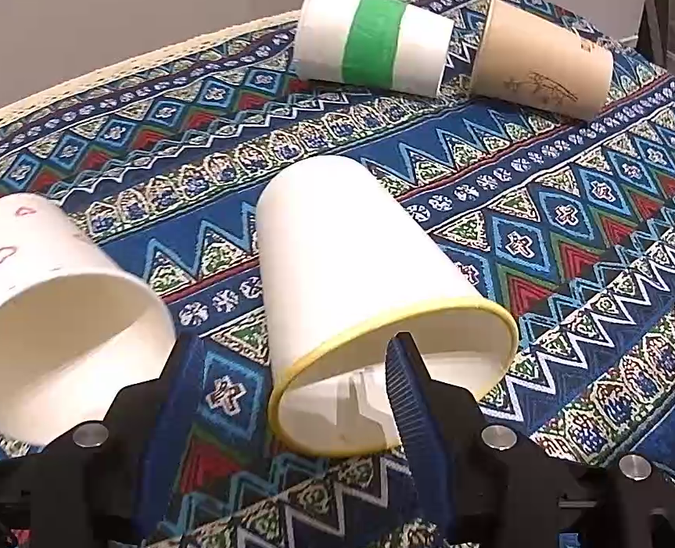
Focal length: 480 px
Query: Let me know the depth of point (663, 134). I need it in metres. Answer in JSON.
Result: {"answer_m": 0.277}
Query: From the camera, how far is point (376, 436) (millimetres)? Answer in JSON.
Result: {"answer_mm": 157}
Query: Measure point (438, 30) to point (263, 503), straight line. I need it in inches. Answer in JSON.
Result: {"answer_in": 10.3}
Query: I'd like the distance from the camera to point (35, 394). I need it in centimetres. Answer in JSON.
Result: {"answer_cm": 14.6}
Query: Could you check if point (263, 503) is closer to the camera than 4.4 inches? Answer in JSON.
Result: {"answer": false}
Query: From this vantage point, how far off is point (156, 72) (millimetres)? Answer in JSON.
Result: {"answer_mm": 338}
